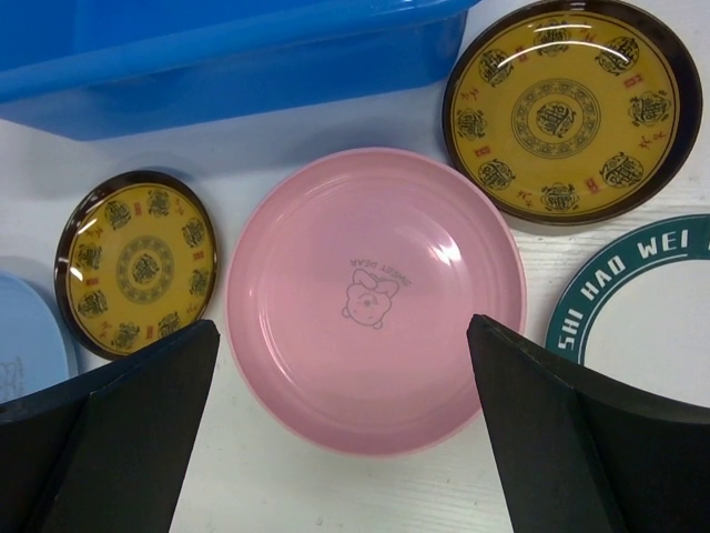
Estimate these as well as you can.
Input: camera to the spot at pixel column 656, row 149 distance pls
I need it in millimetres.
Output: 267
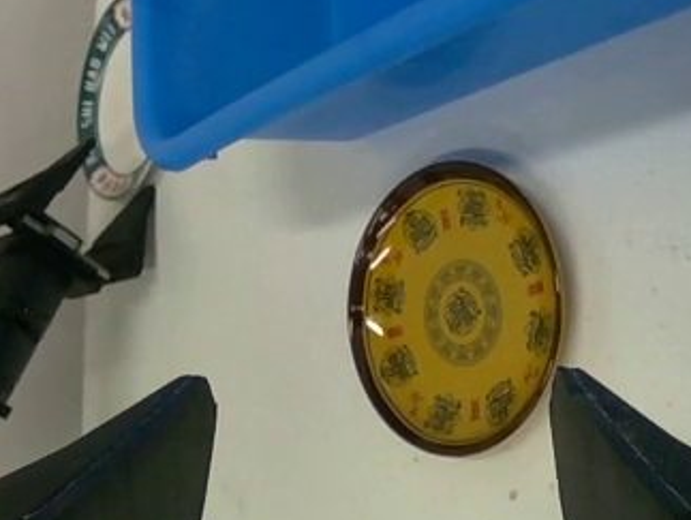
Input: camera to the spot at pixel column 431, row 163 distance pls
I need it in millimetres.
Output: 443
